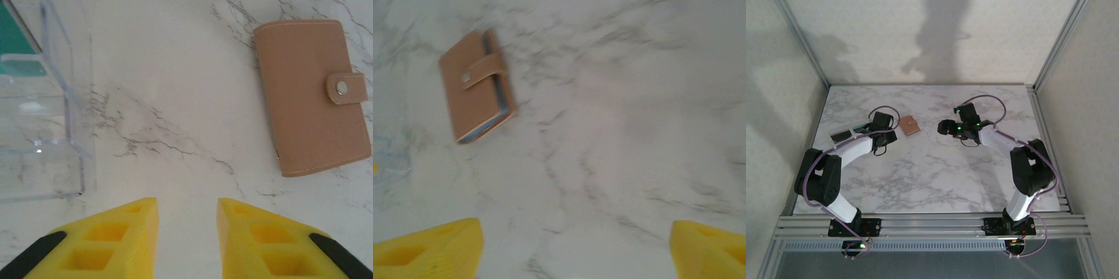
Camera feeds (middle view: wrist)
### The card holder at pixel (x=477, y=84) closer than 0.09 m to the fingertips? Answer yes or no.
no

